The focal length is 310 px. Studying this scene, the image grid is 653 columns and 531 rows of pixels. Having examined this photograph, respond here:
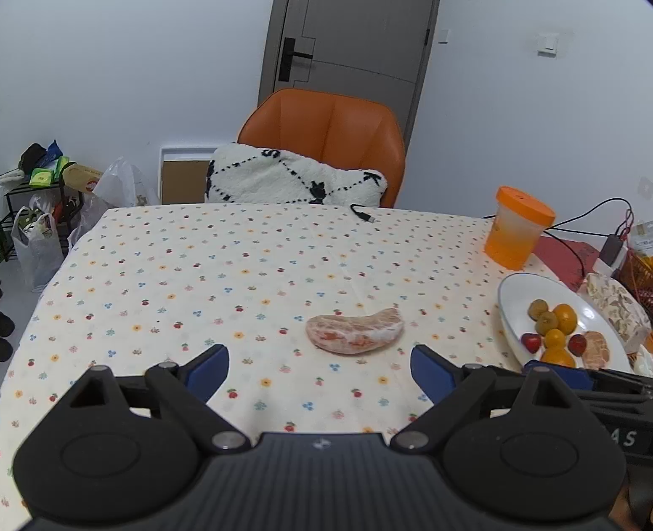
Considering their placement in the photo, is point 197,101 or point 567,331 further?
point 197,101

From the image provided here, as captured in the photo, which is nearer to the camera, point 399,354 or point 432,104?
point 399,354

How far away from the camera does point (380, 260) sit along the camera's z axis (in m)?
0.373

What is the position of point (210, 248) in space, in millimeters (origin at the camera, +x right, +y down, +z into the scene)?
(-130, -20, 334)

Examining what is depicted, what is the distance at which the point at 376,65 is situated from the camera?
140.8 cm

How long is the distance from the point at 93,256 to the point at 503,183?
1296 mm

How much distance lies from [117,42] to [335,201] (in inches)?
55.29

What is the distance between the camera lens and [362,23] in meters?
1.251

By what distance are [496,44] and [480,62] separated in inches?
5.18

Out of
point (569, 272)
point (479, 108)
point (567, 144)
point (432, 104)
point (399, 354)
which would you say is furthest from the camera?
point (432, 104)

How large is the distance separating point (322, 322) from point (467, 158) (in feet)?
4.323

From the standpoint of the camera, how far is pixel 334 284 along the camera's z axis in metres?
0.318

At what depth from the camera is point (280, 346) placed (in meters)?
0.239

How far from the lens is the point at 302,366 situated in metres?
0.226

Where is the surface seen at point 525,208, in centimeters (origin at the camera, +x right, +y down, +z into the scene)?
(27.7, -8.1, 36.9)

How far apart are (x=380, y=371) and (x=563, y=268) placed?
486mm

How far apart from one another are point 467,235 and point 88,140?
1.748m

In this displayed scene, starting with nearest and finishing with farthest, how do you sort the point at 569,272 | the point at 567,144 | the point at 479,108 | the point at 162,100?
the point at 569,272 → the point at 567,144 → the point at 479,108 → the point at 162,100

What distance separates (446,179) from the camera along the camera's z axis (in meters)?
1.428

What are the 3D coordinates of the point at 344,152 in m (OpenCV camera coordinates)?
(0.052, -0.328, 0.867)

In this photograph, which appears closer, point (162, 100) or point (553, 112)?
point (553, 112)

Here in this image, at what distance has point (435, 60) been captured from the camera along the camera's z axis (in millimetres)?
1365

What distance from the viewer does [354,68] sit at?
1.395m
